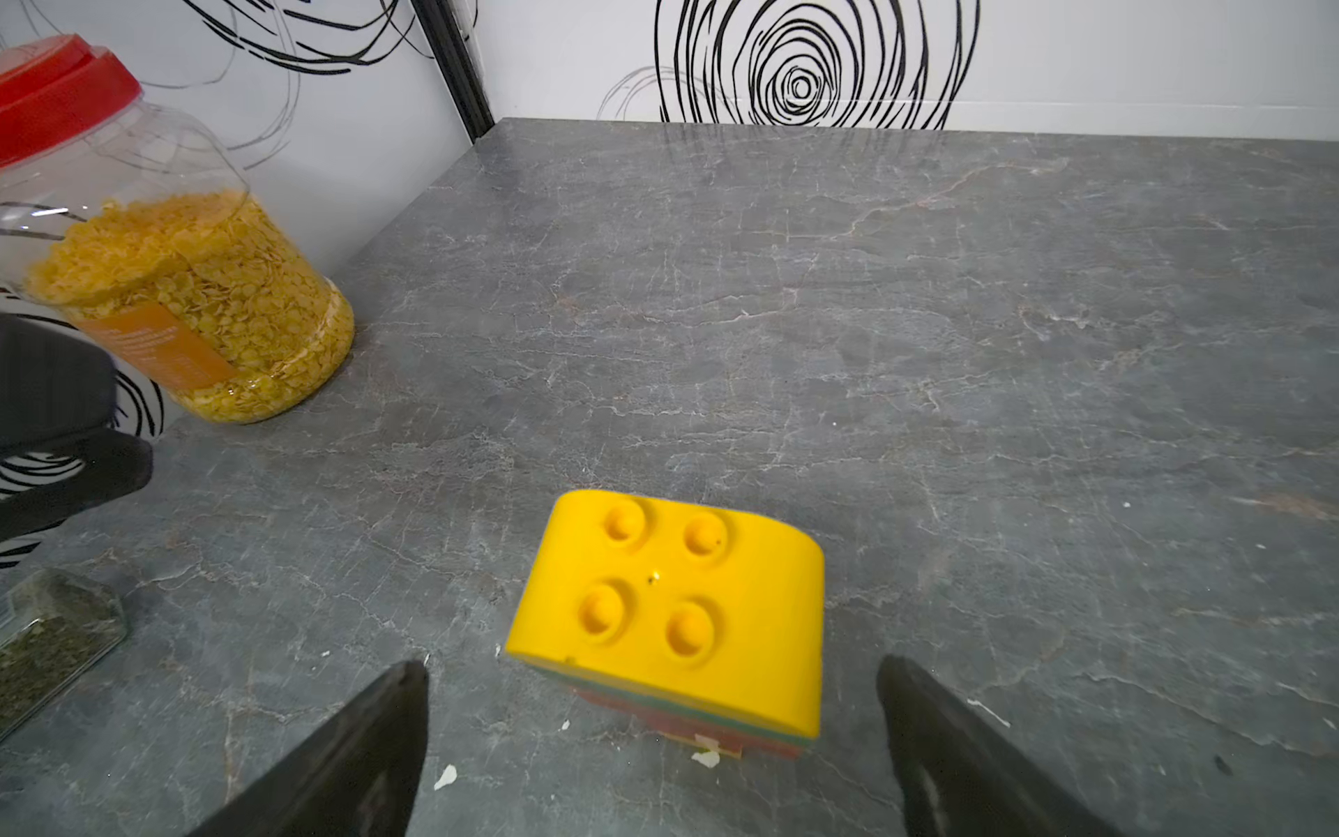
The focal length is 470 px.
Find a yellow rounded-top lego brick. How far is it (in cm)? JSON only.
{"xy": [671, 602], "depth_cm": 8.4}
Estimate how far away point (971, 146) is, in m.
0.412
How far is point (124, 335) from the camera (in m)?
0.288
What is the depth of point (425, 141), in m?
0.596
